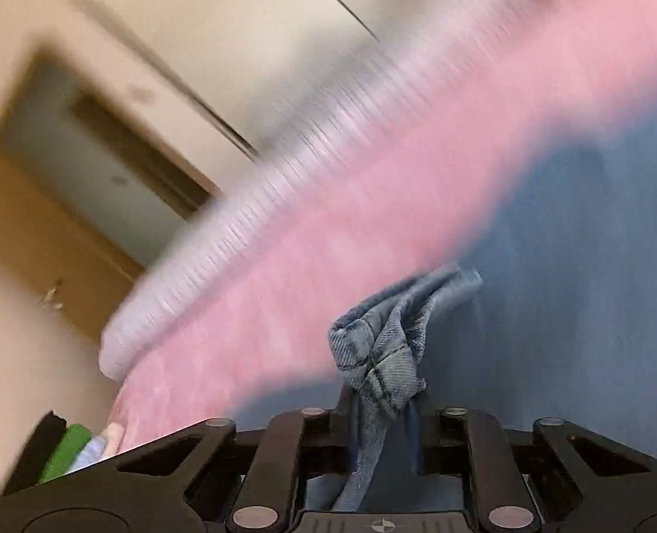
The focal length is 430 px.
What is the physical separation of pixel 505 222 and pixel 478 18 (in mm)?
585

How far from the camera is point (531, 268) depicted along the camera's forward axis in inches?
10.01

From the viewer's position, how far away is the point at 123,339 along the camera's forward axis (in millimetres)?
1090

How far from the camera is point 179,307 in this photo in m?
0.98

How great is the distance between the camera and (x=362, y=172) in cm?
76.6

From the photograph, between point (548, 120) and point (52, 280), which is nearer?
point (548, 120)

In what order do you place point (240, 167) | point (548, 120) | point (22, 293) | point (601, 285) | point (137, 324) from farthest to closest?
point (240, 167), point (22, 293), point (137, 324), point (548, 120), point (601, 285)

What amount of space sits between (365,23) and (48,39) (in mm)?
1773

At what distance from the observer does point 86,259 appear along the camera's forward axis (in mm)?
2326

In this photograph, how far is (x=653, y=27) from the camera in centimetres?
35.6

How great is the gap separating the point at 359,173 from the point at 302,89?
4.970ft

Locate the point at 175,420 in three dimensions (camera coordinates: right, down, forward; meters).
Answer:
(-0.272, 0.261, 0.695)

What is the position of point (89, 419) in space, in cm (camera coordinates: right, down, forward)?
(-120.7, 72.7, 183.8)

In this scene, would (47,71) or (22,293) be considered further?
(47,71)

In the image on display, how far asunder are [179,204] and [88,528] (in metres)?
3.75

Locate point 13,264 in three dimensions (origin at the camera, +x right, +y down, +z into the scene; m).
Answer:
(-1.643, -0.031, 1.827)

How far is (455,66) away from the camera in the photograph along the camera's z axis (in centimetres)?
72.3

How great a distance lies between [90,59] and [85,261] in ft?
3.79

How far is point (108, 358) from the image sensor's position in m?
1.16

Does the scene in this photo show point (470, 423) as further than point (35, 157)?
No

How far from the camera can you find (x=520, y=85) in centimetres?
52.0

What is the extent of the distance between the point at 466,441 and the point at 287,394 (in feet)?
1.28

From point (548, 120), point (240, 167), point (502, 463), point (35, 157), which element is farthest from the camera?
point (35, 157)
